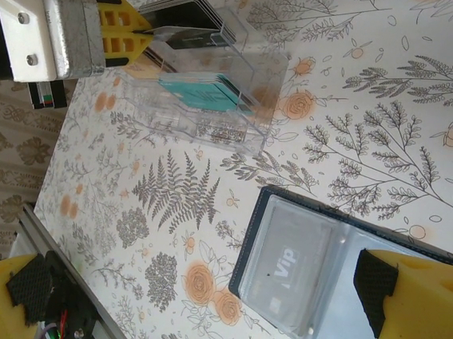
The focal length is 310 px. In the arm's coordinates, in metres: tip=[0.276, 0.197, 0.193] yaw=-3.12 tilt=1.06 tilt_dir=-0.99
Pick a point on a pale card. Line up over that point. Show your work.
Pale card: pixel (285, 263)
Where the gripper would land: (378, 269)
Offset right in the picture ≈ -0.065 m
Offset up in the picture ≈ 0.006 m
Picture right, in the arm's axes = (cos(yaw), sin(yaw)) = (cos(-3.12), sin(-3.12)) = (-1.000, -0.022)
Picture up, in the arm's axes = (-sin(yaw), cos(yaw)) = (0.022, -1.000)
Move = offset right · picture right + offset up · picture up = -0.065 · (-1.000, -0.022) + 0.006 · (0.022, -1.000) = (0.065, -0.005) m
New position = tip + move = (0.276, 0.197) + (0.065, -0.005) = (0.341, 0.192) m
Length of the move = √(0.065² + (-0.005)²) = 0.065 m
Lined up to begin with (within 0.02 m)? 0.065 ≥ 0.02, so no
